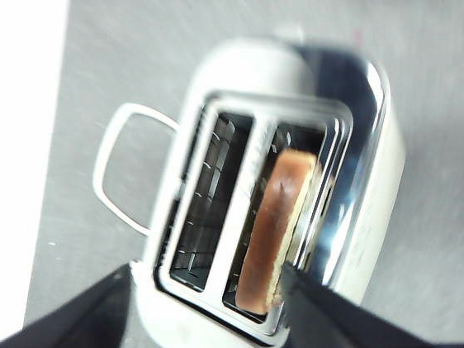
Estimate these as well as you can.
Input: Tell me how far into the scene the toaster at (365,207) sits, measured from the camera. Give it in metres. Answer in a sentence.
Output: Along the camera's viewing axis, the toaster at (365,207) is 0.258 metres out.
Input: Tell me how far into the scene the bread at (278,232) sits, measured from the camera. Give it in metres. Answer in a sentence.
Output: Along the camera's viewing axis, the bread at (278,232) is 0.233 metres out.
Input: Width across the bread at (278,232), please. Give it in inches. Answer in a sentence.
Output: The bread at (278,232) is roughly 1.0 inches across.
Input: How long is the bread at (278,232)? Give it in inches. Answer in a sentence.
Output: The overall length of the bread at (278,232) works out to 4.3 inches.
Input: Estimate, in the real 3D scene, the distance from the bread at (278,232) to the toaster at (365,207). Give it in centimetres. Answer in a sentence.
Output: The estimated distance from the toaster at (365,207) to the bread at (278,232) is 7.1 centimetres.
